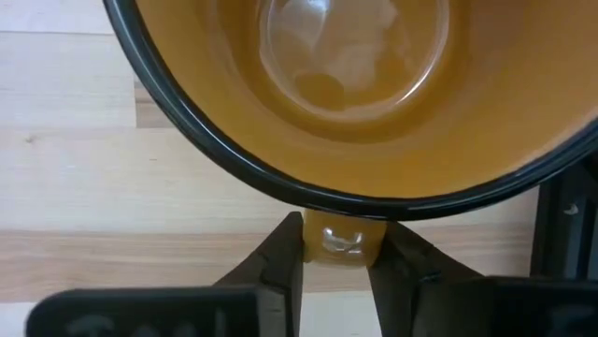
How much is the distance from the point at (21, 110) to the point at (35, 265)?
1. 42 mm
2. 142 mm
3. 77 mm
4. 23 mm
3.
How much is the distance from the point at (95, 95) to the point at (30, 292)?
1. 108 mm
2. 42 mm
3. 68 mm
1.
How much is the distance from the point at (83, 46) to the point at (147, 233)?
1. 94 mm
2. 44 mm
1.
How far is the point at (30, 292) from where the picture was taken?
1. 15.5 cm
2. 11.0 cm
1.
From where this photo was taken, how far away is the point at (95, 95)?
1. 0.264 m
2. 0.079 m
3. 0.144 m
3.
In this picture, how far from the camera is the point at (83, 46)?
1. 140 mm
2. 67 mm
1.
